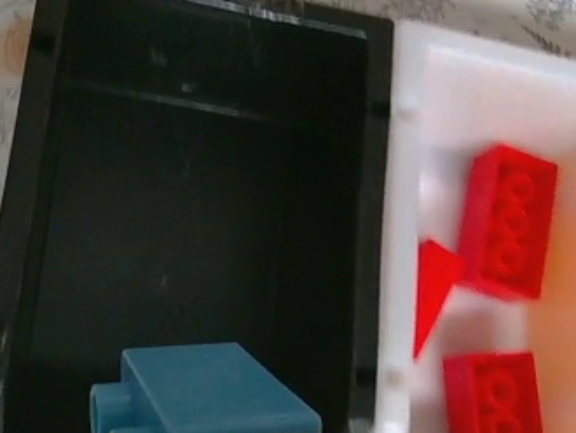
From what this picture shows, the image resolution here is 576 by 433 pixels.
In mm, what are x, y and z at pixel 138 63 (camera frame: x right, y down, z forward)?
(-59, -60, 266)

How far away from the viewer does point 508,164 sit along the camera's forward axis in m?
0.318

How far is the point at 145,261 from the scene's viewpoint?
0.273m

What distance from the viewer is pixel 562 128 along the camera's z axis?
305mm

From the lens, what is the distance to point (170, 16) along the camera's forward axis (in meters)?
0.235

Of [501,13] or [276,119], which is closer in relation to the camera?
[276,119]

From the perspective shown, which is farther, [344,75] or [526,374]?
[526,374]

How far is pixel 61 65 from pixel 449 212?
188 mm

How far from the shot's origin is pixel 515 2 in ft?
1.226

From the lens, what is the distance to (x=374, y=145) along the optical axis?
0.770 ft

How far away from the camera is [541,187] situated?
1.046 ft

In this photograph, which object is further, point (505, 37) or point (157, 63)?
point (505, 37)

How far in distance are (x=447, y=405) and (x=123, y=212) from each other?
6.42 inches

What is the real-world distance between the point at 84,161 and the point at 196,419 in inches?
8.53

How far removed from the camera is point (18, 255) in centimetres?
18.8

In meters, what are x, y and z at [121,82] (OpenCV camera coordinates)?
(-0.070, -0.055, 0.281)

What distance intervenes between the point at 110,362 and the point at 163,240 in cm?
5.5
